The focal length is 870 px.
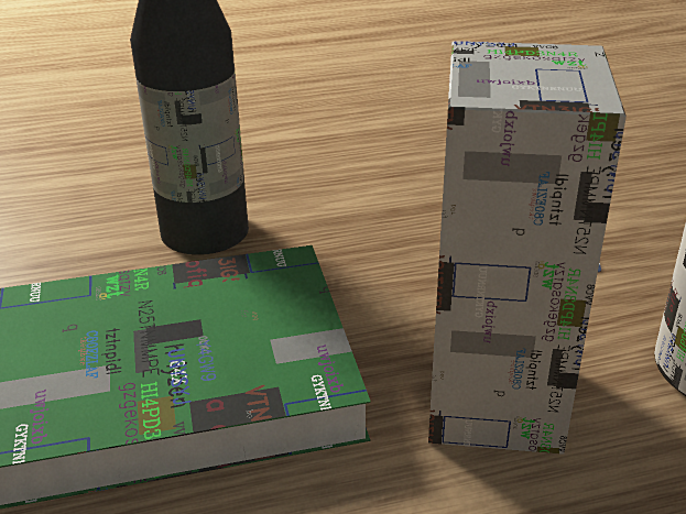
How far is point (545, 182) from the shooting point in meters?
0.34

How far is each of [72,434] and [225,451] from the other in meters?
0.07

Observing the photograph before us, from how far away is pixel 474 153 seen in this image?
33.9 centimetres

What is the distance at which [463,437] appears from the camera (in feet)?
1.40

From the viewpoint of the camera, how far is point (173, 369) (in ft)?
1.44

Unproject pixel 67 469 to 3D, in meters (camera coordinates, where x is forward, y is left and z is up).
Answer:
(0.400, 0.126, -0.097)

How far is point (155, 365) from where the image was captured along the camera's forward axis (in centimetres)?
44.1

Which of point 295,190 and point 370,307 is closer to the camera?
point 370,307

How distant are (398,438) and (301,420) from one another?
5.2 centimetres

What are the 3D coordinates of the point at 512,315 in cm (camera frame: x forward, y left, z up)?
(38.0, -7.4, -2.5)

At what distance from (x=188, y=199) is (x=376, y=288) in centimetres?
13.1

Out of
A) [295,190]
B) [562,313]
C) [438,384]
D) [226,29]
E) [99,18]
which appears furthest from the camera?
[99,18]

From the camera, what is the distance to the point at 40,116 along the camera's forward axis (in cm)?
75.4

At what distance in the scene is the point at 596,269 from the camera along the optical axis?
36.2 centimetres

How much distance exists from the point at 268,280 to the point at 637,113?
40.3cm

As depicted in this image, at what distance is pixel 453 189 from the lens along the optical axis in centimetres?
34.9

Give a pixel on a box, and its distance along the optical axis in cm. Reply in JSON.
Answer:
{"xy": [520, 239], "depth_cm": 35.8}

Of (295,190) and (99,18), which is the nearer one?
(295,190)
